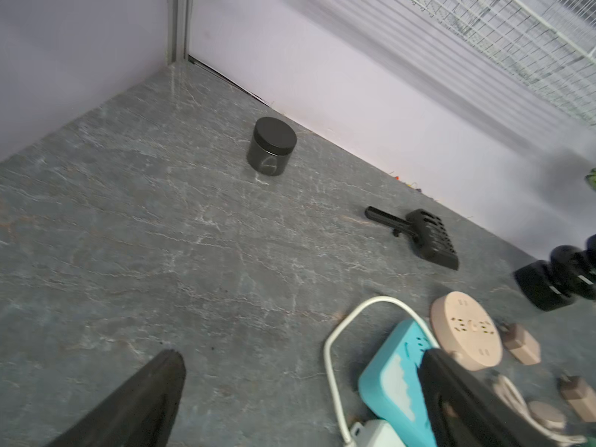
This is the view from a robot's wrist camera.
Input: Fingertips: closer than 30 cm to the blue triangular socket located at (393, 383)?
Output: Yes.
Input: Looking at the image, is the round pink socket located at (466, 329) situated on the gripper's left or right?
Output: Right.
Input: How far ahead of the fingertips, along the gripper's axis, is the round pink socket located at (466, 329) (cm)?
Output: 19.2 cm.
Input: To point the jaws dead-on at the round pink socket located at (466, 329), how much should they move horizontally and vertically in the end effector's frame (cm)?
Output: Right 24.4 cm; down 20.5 cm.
